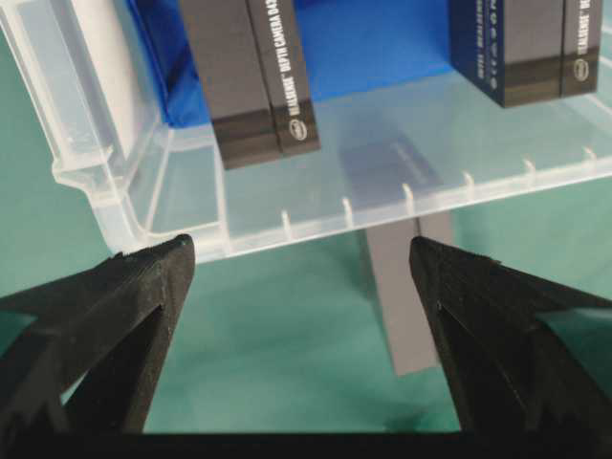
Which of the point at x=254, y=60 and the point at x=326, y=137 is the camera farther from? the point at x=326, y=137
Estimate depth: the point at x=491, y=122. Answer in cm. 34.7 centimetres
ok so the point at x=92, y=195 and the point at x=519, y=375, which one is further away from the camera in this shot the point at x=92, y=195
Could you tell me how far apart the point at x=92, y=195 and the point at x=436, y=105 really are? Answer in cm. 21.5 centimetres
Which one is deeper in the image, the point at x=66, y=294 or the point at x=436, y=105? the point at x=436, y=105
